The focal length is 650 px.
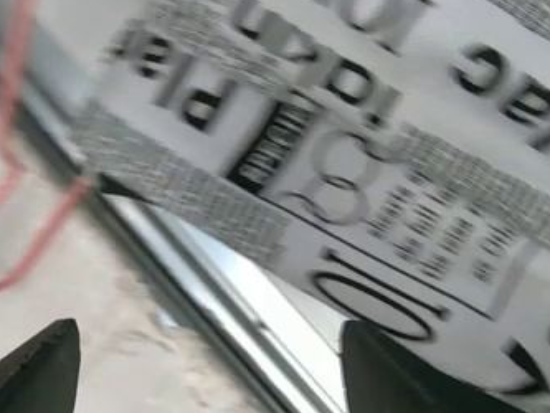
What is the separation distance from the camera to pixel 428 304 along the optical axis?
223 millimetres

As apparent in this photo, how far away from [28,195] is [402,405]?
225 mm

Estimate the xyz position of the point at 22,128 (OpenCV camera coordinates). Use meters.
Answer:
(-0.112, -0.035, 0.281)

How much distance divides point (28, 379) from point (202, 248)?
167mm

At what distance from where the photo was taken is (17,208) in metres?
0.28

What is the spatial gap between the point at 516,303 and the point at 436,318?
0.083 ft

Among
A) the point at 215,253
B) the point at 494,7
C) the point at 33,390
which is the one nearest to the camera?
the point at 33,390

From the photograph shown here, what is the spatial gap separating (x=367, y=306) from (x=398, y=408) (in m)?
0.12

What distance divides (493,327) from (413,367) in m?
0.12

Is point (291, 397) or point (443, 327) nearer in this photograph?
point (443, 327)

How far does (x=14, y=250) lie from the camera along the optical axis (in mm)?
288

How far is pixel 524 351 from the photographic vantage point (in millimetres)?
220

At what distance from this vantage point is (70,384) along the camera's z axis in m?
0.13

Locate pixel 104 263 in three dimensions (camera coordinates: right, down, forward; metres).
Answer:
(-0.075, 0.025, 0.280)

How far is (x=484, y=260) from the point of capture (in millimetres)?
218

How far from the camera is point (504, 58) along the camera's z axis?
20.7 cm

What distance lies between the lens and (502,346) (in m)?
0.22

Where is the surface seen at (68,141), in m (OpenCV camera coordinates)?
(-0.090, -0.029, 0.278)

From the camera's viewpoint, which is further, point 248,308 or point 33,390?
point 248,308

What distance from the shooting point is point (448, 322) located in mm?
222

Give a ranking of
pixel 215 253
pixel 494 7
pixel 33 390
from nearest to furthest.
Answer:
pixel 33 390
pixel 494 7
pixel 215 253

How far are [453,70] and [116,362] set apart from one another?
18.4 cm
